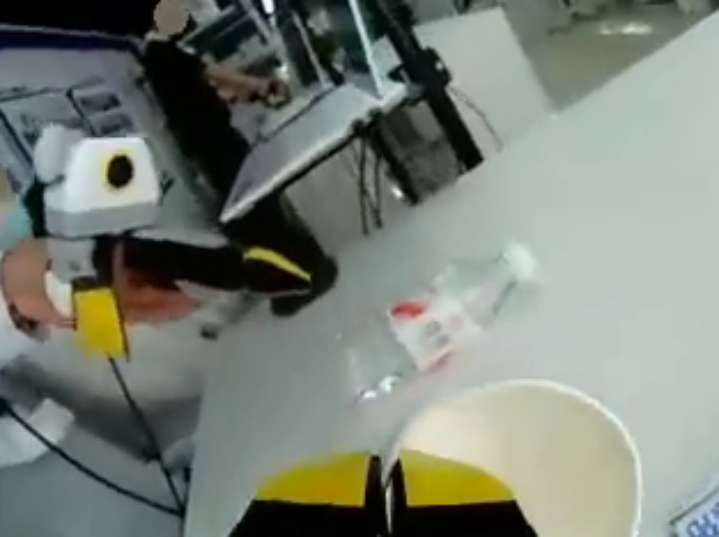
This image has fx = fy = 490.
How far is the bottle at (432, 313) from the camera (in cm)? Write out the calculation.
Physical size ≈ 5.0 cm
Edge pixels: (419, 294), (457, 349)
Size in pixels = √((457 - 419)² + (349 - 294)²) = 67 px
Distance = focal length × physical size / size in pixels = 490 × 5.0 / 67 = 36.6 cm
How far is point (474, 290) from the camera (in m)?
0.345
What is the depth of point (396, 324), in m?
0.347
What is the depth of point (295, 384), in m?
0.447
